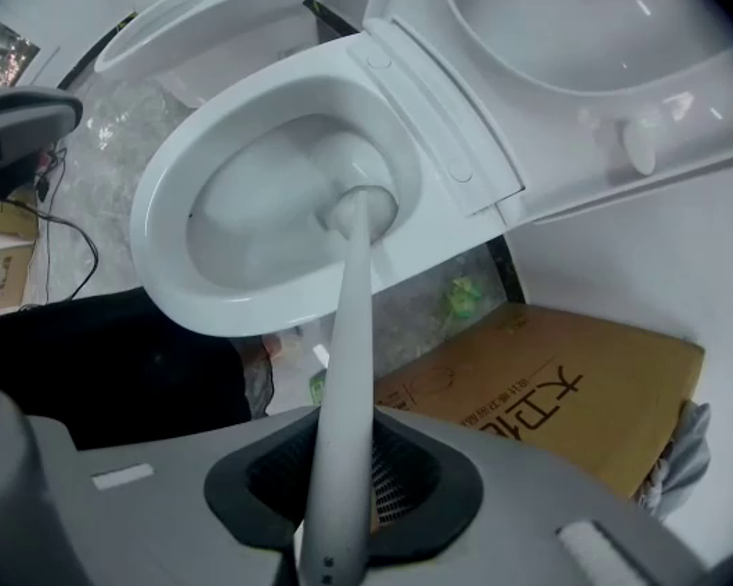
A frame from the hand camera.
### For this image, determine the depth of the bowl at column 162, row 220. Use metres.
0.208 metres, roughly.

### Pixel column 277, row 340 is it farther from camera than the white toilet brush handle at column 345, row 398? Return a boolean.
True

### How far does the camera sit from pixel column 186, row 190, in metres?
About 0.228 metres from the camera.

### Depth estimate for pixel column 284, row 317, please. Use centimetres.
22.6 centimetres, roughly.

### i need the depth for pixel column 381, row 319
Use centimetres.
It's 68.1 centimetres away.

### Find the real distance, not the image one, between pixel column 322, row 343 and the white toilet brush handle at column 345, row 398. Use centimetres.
Around 59.3 centimetres.

